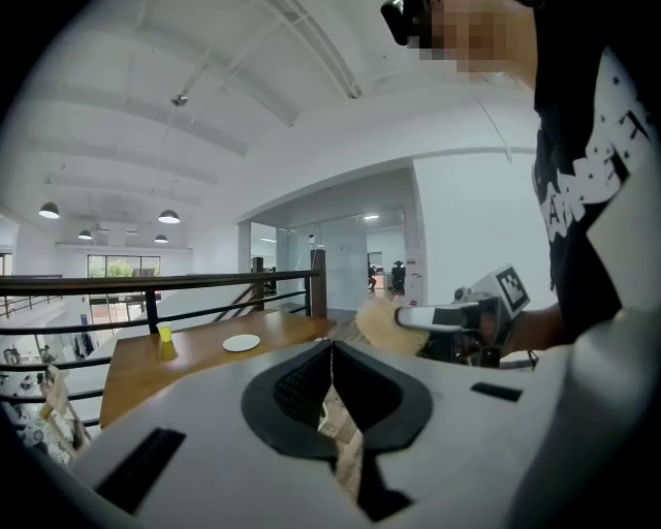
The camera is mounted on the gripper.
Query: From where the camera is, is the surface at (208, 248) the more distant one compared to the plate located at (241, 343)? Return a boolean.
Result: true
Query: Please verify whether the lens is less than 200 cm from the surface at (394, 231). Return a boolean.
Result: false
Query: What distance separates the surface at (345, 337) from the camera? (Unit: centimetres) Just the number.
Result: 234.7
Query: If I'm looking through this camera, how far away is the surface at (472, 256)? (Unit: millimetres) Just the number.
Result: 1156
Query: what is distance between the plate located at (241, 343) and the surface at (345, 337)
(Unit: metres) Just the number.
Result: 2.064
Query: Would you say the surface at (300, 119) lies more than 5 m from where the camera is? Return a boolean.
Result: false
